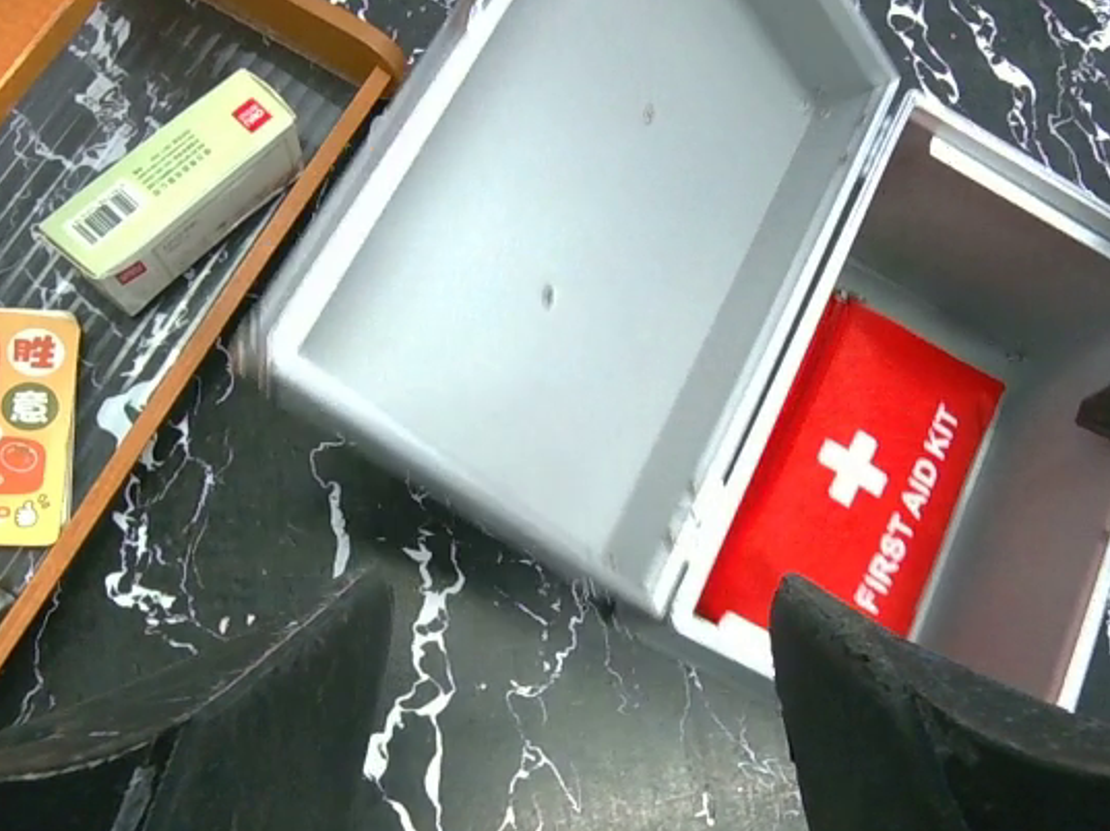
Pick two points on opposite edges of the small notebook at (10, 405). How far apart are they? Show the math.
Physical span ≈ 10.5 cm
Edge pixels: (10, 311), (10, 544)
Apparent span = 544 - 311 = 233 px
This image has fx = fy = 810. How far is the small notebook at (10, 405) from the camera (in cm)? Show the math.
Depth = focal length * physical span / apparent span = 810 * 10.5 / 233 = 36.5 cm
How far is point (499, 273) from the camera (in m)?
0.264
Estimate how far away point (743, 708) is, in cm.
40.5
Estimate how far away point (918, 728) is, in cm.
8.3
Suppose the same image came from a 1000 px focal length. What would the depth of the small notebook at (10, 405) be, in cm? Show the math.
Depth = focal length * physical span / apparent span = 1000 * 10.5 / 233 = 45.1 cm
